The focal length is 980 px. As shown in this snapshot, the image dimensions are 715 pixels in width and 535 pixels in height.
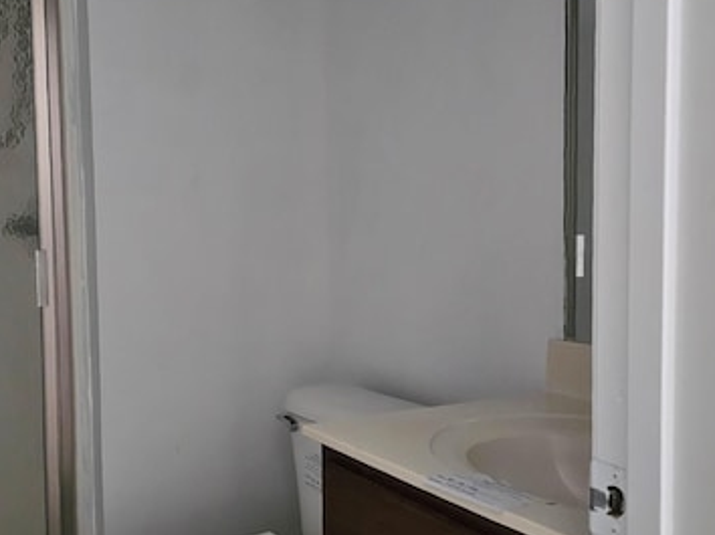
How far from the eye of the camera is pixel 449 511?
1325 mm

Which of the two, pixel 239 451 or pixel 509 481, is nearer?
pixel 509 481

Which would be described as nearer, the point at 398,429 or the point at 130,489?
the point at 398,429

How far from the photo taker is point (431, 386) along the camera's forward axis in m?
2.29

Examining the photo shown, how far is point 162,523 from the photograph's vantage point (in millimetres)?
2467

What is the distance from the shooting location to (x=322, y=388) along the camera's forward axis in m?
2.41

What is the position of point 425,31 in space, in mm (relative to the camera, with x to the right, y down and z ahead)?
(153, -542, 2257)

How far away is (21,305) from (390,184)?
96cm

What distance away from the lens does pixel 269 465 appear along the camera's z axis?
2.63m

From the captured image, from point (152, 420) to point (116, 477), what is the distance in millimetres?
164

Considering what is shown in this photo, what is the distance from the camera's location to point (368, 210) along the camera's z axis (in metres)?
2.49

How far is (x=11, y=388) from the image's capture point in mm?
2372

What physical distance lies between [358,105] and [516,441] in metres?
1.16

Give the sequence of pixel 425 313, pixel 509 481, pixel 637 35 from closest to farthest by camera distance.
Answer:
pixel 637 35
pixel 509 481
pixel 425 313

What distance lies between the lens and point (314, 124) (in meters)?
2.63

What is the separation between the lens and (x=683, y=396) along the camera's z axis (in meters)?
0.79

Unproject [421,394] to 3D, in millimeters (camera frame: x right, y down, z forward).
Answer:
(148, 299, 2320)

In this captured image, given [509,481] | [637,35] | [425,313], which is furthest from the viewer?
[425,313]

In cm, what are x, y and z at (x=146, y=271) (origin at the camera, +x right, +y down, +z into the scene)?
(-53, 1, 242)

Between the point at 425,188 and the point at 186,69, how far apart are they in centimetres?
68

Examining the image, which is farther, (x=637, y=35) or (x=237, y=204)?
(x=237, y=204)

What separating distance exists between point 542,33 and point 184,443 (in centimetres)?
134

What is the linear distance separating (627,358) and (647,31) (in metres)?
0.27
